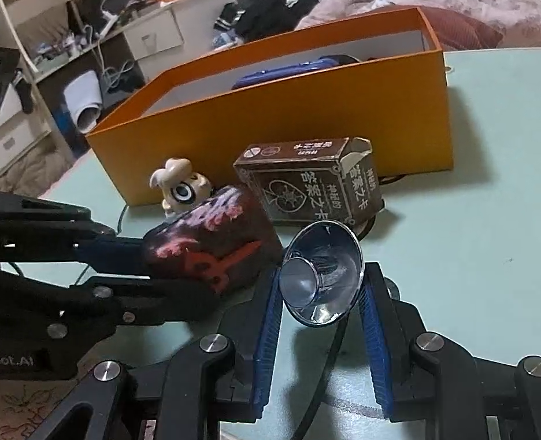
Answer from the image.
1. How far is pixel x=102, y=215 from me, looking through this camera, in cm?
30.0 cm
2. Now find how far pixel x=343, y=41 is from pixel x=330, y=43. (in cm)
1.1 cm
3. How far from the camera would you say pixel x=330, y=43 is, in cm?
27.5 cm
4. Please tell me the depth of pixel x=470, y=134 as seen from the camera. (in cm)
21.7 cm
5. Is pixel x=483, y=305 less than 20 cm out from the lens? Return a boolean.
true
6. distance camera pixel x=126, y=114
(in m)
0.294 m
